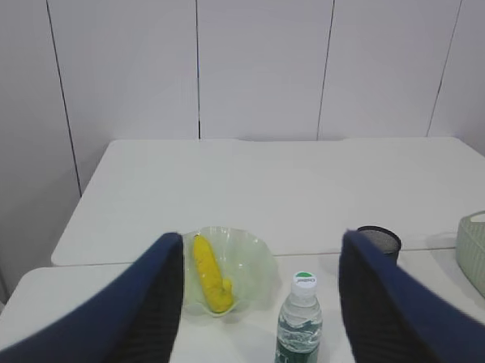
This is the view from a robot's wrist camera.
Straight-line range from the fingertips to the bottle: 0.443 m.
